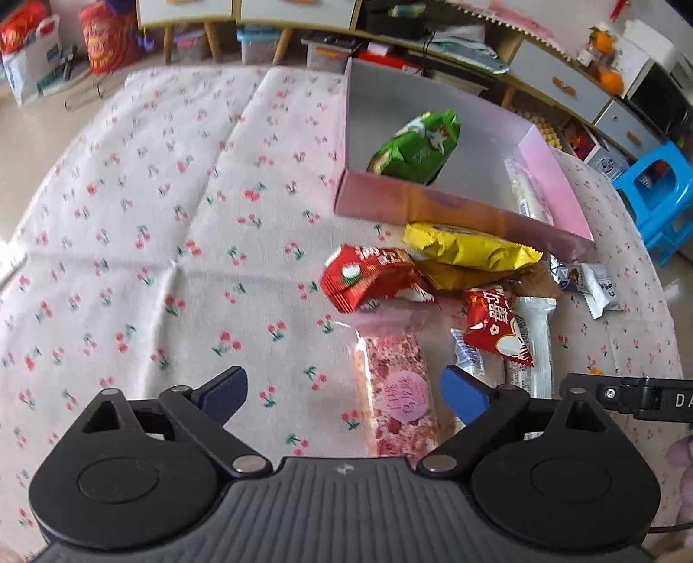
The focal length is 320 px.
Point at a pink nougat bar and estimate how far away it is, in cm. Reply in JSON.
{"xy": [399, 389], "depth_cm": 16.0}
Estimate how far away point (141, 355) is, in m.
0.164
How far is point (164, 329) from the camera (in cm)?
17.4
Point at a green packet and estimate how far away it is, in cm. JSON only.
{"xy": [415, 143], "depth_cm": 20.9}
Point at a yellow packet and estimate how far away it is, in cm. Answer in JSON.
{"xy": [468, 247], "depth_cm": 18.9}
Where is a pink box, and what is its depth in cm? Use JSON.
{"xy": [433, 208], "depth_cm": 21.8}
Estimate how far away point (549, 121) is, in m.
1.152
